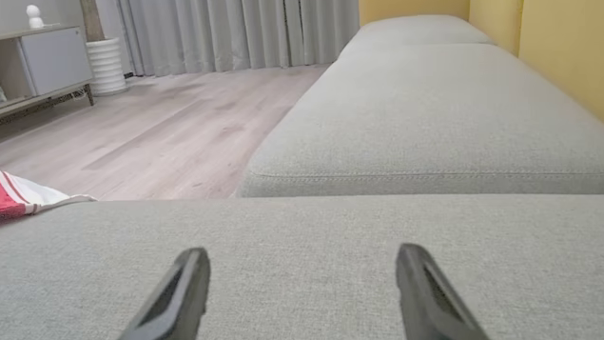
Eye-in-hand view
Q1. Need the closer of the point at 571,170 and the point at 244,235 to the camera. Answer in JSON.
A1. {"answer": "point at 244,235"}

Q2. Can you tell if the point at 114,123 is more than 3.8 meters away from the camera? Answer in JSON.
A2. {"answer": false}

Q3. What's the camera depth reading for the point at 4,163? Use meters. Roughly is fine. Answer in JSON.
A3. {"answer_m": 2.0}

Q4. Work out which of the point at 172,129 and the point at 72,6 is closer to the camera. Answer in JSON.
A4. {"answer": "point at 172,129"}

Q5. Give the depth of the point at 162,101 relative to the camera. Use meters. Roughly is fine. Answer in JSON.
A5. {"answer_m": 3.0}

Q6. How far are the point at 162,101 and the point at 4,163 from each other? Use meters. Roughly is fine. Answer in JSON.
A6. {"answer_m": 1.1}

